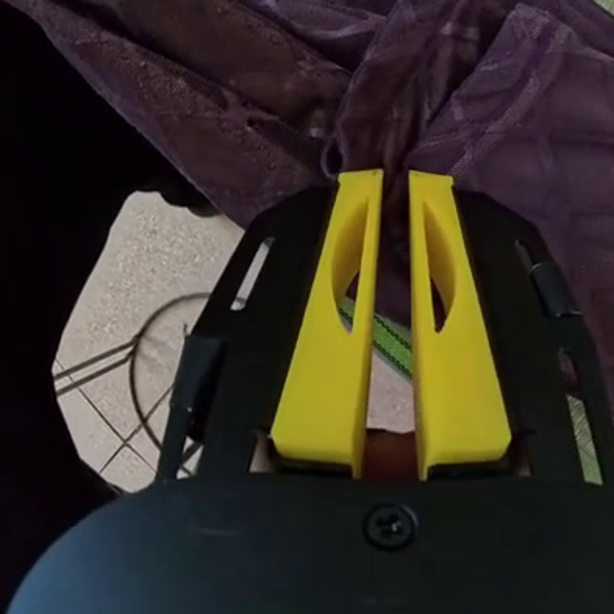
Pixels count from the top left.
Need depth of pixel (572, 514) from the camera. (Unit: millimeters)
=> Estimated at 49 mm.
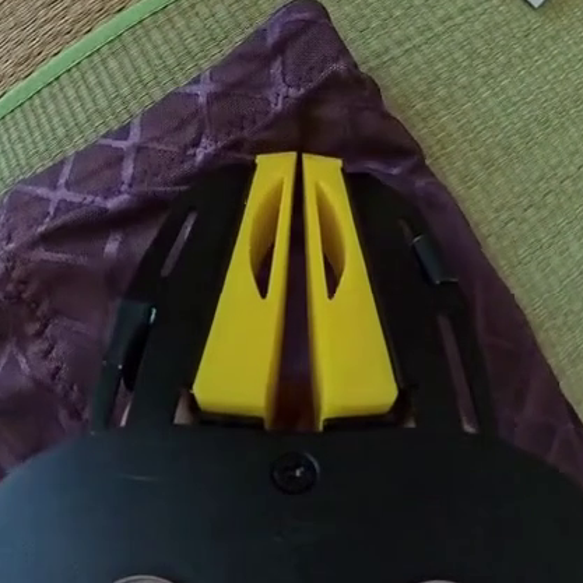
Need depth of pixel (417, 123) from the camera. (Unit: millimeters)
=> Estimated at 182 mm.
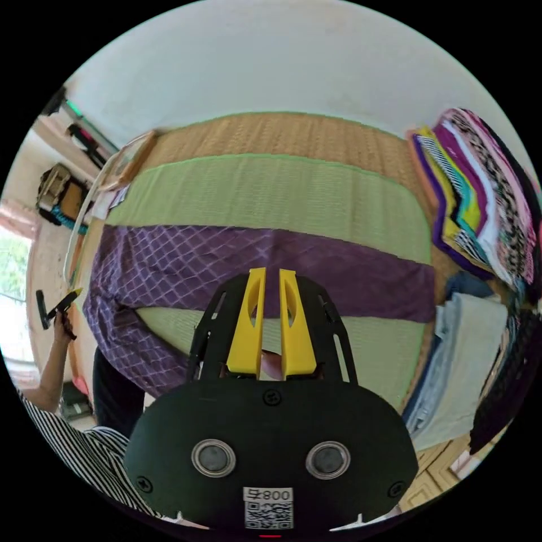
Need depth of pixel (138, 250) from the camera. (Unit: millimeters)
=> Estimated at 377 mm.
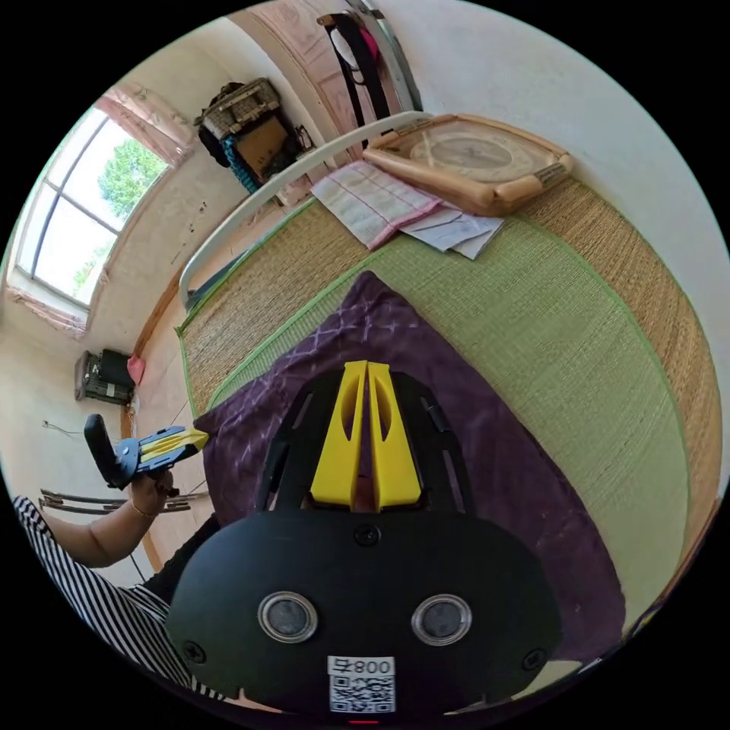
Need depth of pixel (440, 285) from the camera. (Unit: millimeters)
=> Estimated at 269 mm.
